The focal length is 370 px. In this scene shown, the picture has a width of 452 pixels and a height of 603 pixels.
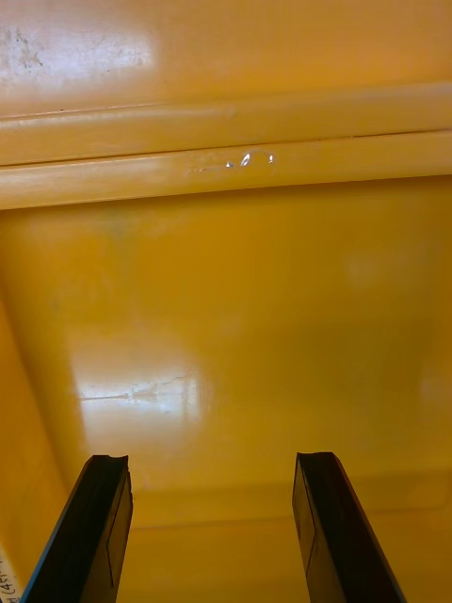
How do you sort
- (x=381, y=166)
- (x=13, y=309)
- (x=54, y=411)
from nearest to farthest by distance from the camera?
(x=381, y=166) < (x=13, y=309) < (x=54, y=411)

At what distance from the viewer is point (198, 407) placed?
254 millimetres

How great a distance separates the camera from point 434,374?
0.245 meters

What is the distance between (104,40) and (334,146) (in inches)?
4.87

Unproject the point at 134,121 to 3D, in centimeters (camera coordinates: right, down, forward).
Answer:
(-2.9, -5.9, 12.7)

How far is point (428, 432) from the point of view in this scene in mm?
264

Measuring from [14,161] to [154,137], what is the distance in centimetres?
5.1

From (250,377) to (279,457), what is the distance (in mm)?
75

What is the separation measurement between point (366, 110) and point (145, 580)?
32.9 cm

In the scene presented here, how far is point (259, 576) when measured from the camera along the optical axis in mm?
267

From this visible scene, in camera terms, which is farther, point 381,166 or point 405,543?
point 405,543

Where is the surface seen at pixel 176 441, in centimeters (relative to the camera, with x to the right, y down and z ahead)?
(-2.9, 10.7, 26.6)

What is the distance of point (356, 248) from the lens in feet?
0.693

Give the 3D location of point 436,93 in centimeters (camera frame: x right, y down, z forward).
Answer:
(7.4, -6.7, 12.4)

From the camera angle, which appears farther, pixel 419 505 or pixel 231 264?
pixel 419 505

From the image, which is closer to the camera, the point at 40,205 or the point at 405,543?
the point at 40,205

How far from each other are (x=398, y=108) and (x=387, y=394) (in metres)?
0.190

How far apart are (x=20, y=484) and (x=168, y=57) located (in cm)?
26.2

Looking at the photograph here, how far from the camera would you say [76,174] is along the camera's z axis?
134mm

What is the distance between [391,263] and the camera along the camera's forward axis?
0.704 ft

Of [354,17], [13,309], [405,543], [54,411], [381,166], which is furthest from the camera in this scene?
[405,543]

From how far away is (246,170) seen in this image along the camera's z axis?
13.3 centimetres

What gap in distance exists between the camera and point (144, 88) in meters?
0.180
